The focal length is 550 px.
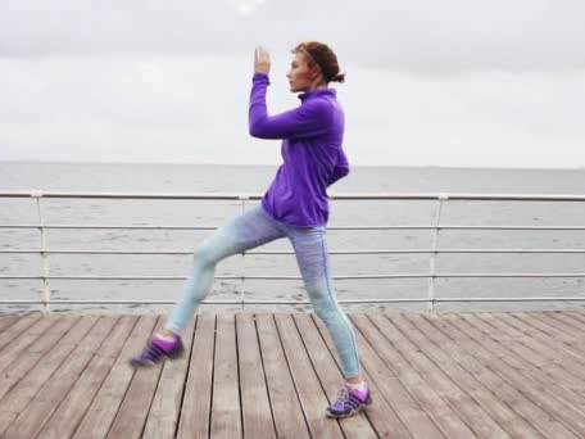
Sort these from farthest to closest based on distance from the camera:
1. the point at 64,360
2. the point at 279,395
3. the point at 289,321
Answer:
the point at 289,321
the point at 64,360
the point at 279,395

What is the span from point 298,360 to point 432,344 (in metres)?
0.96

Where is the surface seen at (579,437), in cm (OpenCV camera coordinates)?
(123, 93, 230)

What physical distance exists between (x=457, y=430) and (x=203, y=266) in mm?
1324

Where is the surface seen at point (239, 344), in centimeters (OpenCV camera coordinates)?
(-34, 79, 351)

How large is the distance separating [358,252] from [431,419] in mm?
2014

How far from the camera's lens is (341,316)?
96.3 inches

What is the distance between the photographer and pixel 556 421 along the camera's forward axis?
2.46 m

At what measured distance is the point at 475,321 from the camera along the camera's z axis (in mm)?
4206

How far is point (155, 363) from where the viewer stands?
245 centimetres

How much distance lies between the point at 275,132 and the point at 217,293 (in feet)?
40.8

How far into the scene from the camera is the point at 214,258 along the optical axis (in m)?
2.45

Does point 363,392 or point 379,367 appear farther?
point 379,367

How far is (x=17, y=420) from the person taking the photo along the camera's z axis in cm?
240

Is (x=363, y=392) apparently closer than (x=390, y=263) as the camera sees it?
Yes

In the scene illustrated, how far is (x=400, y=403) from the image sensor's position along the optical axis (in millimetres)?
2637

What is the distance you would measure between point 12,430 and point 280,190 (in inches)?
58.0

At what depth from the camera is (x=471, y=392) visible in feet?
9.17

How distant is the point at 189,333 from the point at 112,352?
552 mm

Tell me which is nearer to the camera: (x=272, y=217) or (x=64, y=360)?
(x=272, y=217)

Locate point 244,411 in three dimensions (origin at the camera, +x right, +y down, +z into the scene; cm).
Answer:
(-22, 88, 253)

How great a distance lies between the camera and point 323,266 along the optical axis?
2.37 metres

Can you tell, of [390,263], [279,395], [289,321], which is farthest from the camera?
[390,263]
